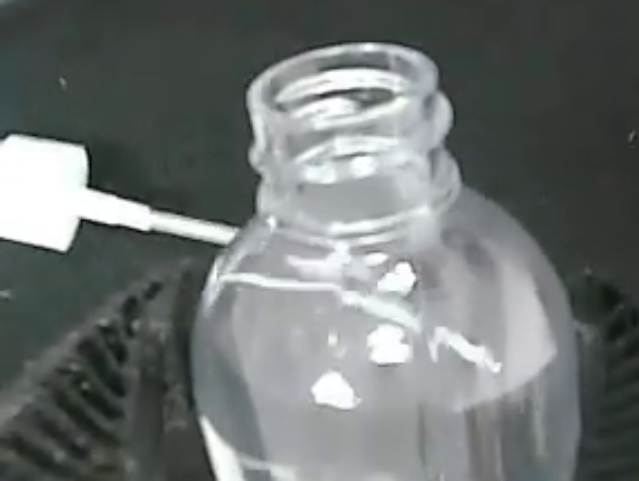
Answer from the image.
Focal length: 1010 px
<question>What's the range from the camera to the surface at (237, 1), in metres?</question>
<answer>Roughly 0.230 m from the viewpoint.</answer>
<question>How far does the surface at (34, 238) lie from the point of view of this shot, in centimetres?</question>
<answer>23.3 cm, roughly.</answer>
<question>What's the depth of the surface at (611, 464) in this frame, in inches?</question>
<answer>Maybe 4.0 in.</answer>
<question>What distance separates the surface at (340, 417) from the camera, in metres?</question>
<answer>The camera is 0.113 m from the surface at (340, 417).</answer>
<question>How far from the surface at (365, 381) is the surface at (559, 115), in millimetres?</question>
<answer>It comes to 152 mm.</answer>
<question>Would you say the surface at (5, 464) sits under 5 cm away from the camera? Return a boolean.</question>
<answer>False</answer>
